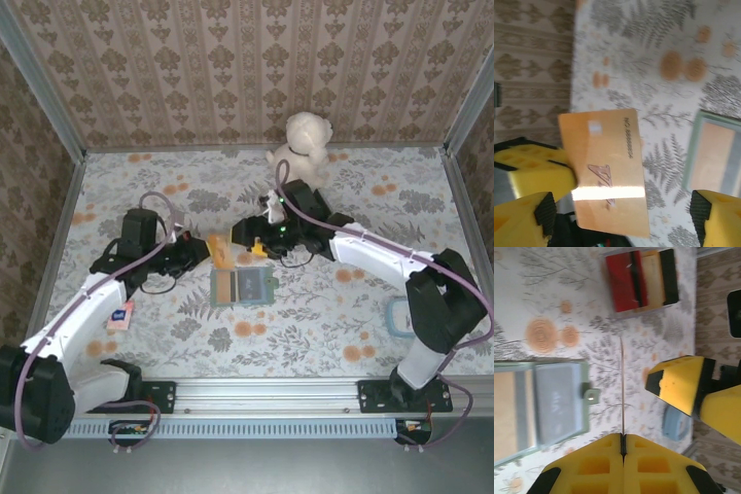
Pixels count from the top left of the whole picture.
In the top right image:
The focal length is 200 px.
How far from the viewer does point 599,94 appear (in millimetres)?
444

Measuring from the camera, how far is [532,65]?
56.6 centimetres

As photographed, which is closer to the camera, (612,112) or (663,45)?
(612,112)

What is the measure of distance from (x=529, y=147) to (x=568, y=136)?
2.04 inches

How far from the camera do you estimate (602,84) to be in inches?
16.91

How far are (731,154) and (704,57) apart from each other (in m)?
0.112

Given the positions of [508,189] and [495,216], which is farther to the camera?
[508,189]

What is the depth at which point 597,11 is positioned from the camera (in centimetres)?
42.6

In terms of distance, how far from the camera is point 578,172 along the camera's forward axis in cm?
13.8

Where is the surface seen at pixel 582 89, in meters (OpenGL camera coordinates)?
(-0.090, 0.087, -0.518)

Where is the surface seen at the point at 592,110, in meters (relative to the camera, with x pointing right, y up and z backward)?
(-0.060, 0.031, -0.479)

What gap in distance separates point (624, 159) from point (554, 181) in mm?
50

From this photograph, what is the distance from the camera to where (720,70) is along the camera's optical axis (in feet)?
0.697

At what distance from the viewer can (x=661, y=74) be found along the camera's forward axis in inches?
11.20

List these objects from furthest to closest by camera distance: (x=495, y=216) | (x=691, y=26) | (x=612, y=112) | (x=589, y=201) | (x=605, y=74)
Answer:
(x=605, y=74)
(x=691, y=26)
(x=589, y=201)
(x=612, y=112)
(x=495, y=216)

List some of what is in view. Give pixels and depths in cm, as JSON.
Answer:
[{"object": "gold card", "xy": [604, 165], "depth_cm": 12.8}]

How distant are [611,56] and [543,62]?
0.907ft

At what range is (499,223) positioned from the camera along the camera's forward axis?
2.81 inches
